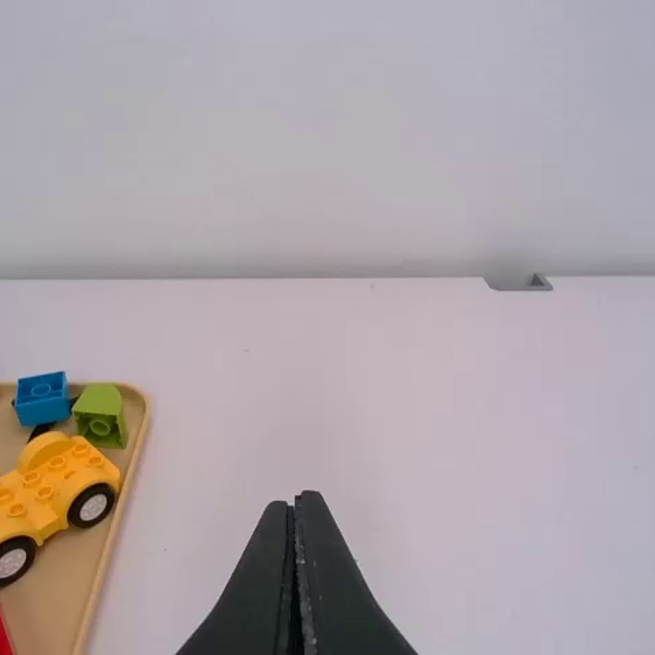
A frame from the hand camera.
Considering only the image's vertical axis, the way the blue block near column 41, row 395 lies from the wooden tray near column 48, row 607 is up.
To sit at the horizontal centre of the frame, the wooden tray near column 48, row 607 should move right.
